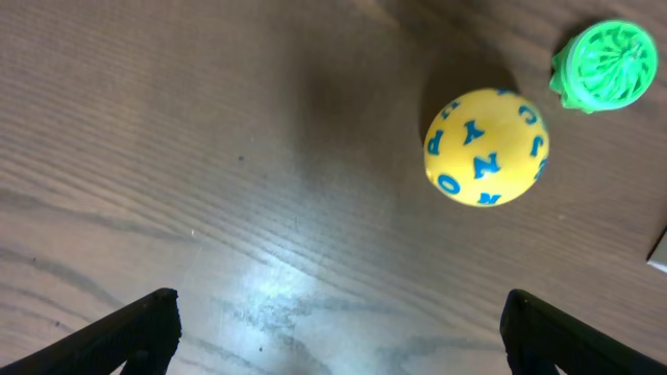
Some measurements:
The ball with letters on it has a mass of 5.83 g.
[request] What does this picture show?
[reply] A ball covered in letters and a small ridged green object sit on a wooden surface, with two black gripper fingers at the bottom and the edge of a pale object at the right.
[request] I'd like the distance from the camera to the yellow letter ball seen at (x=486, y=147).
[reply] Approximately 0.167 m.
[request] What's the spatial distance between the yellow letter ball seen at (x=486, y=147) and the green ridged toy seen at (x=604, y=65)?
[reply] Approximately 0.107 m.
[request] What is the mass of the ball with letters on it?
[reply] 5.83 g
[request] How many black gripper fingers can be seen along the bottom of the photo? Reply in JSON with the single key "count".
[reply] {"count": 2}
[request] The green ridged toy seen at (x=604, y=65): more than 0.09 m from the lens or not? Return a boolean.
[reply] True
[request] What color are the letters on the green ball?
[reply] The ball with letters is yellow, not green, and its letters are blue.
